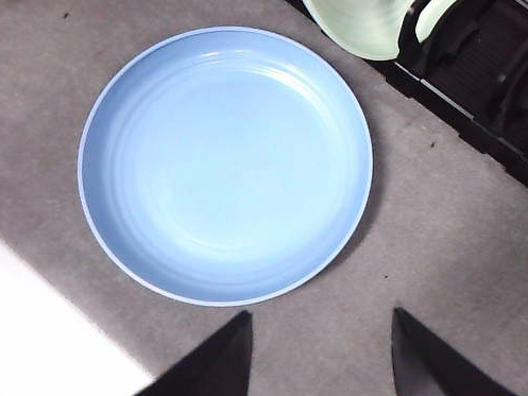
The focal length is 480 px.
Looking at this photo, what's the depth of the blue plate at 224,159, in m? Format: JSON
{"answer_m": 0.353}
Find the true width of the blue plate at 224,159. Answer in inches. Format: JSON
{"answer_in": 7.9}
